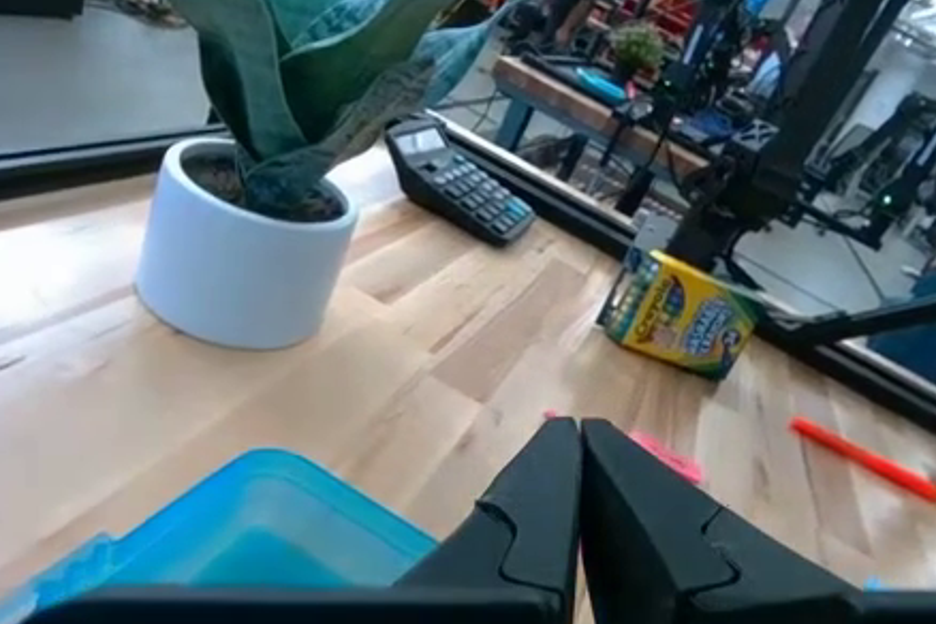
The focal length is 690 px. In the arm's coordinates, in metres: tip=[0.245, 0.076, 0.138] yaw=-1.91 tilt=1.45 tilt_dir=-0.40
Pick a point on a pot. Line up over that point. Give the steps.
Pot: pixel (244, 255)
Going straight down, the gripper lands: below the picture
Gap right in the picture ≈ -0.112 m
Gap up in the picture ≈ 0.220 m
Picture right, in the arm's axes = (cos(yaw), sin(yaw)) = (cos(-1.91), sin(-1.91)) = (-0.333, -0.943)
Picture up, in the arm's axes = (-sin(yaw), cos(yaw)) = (0.943, -0.333)
Move = gap right * picture right + gap up * picture up = -0.112 * (-0.333, -0.943) + 0.220 * (0.943, -0.333) = (0.245, 0.032) m
Goal = tip + move = (0.245, 0.076) + (0.245, 0.032) = (0.490, 0.108) m
Length of the move = sqrt(0.245^2 + 0.032^2) = 0.247 m
Already lined up (within 0.02 m)? 0.247 >= 0.02, so no
